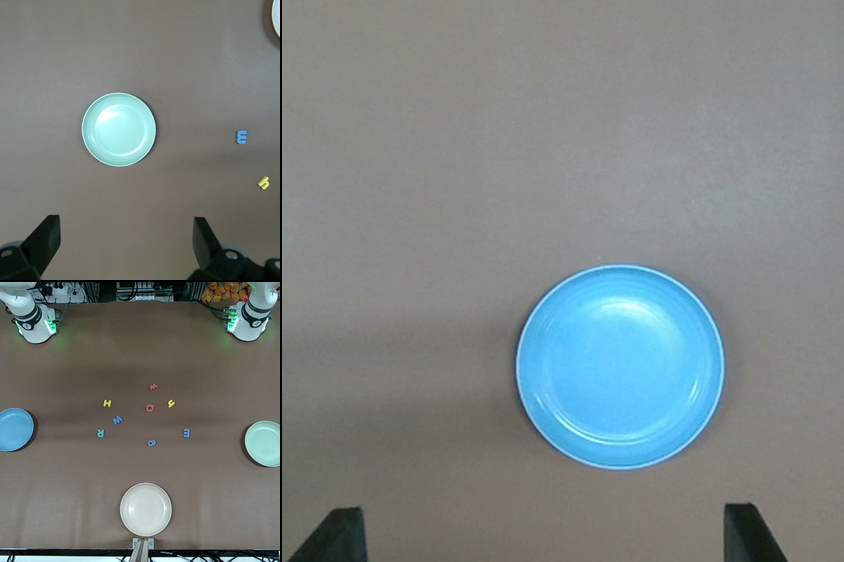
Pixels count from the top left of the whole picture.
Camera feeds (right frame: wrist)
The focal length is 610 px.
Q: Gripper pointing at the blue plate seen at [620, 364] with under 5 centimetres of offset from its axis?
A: Nope.
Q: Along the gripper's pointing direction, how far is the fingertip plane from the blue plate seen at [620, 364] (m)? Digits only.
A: 0.430
